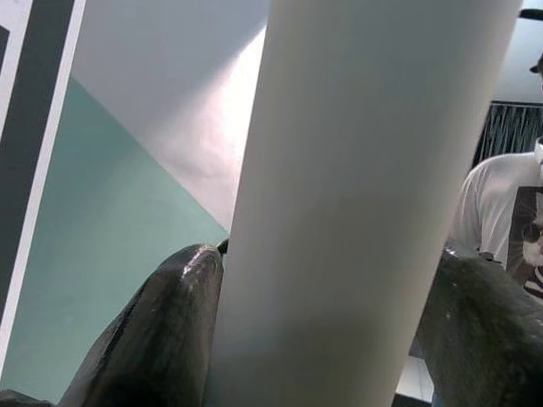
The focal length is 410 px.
(1) Find the distance between the leg at (364, 207) and the camera. Roughly is fine.
Solution: The distance from the camera to the leg at (364, 207) is 6 centimetres.
(2) The white T-shirt at (535, 226) and the spot at pixel (378, 392): which is further from the camera?
Solution: Of the pair the white T-shirt at (535, 226) and the spot at pixel (378, 392), the one farther out is the white T-shirt at (535, 226).
(3) Depth of the spot at pixel (327, 136) from the viewer? Roughly is fine.
Solution: The spot at pixel (327, 136) appears at a camera distance of 6 centimetres.
(4) Has the spot at pixel (148, 354) got more than 2.5 centimetres of space between it and the camera?
Solution: yes
